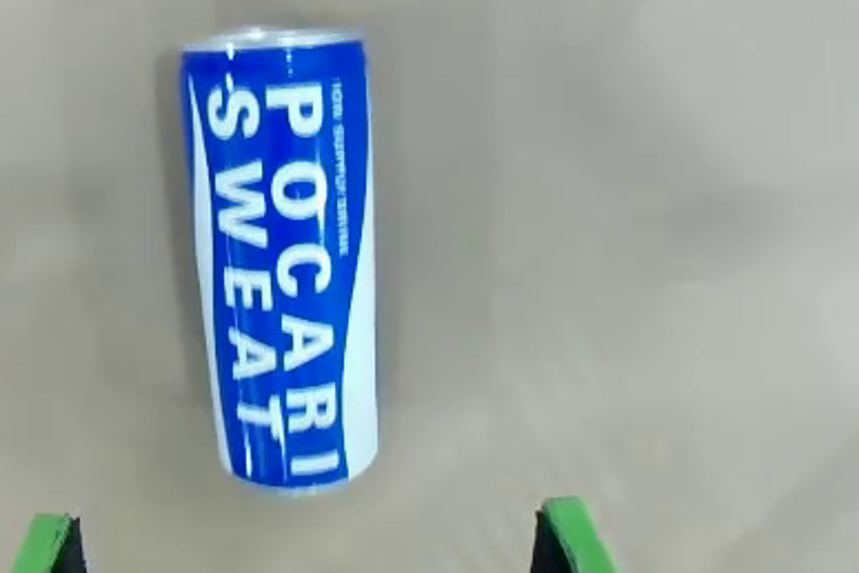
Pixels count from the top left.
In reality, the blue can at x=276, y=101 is 0.049 metres wide.
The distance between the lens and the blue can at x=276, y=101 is 0.193 metres.
